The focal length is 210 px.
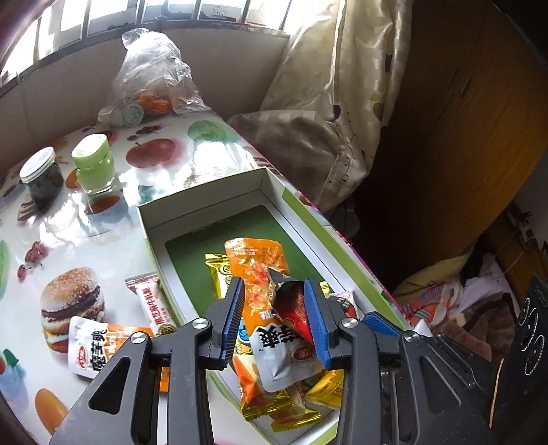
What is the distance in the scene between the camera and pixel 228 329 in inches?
3.06

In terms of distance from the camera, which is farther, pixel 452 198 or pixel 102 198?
pixel 452 198

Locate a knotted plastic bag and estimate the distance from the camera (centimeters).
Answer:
(154,79), 25.8 centimeters

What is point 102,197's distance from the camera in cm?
20.1

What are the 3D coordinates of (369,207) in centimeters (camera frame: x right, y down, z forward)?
(41.0, -9.6, 81.8)

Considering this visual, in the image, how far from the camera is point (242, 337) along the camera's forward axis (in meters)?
0.126

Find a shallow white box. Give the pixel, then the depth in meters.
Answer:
(206, 205), 0.218 meters

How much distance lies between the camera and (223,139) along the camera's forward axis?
0.321 metres

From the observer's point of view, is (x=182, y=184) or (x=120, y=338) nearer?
(x=120, y=338)

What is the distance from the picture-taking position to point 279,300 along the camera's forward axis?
12.9 centimetres

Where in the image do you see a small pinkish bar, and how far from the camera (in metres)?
(151, 301), 0.136 metres

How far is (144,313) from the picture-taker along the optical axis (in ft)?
0.471

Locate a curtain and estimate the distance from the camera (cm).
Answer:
[343, 103], 43.7 cm

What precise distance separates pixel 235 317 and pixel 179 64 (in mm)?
392

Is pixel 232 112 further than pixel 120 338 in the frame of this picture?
Yes

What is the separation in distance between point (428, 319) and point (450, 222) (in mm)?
364

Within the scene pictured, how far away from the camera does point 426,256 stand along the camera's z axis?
2.303 ft

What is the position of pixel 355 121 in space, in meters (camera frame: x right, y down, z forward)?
(0.216, -0.283, 0.463)

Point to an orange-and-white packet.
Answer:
(99,346)

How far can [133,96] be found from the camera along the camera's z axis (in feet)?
0.895

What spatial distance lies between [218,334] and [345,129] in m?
0.536

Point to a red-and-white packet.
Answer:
(294,311)

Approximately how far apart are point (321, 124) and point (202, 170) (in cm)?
38.7
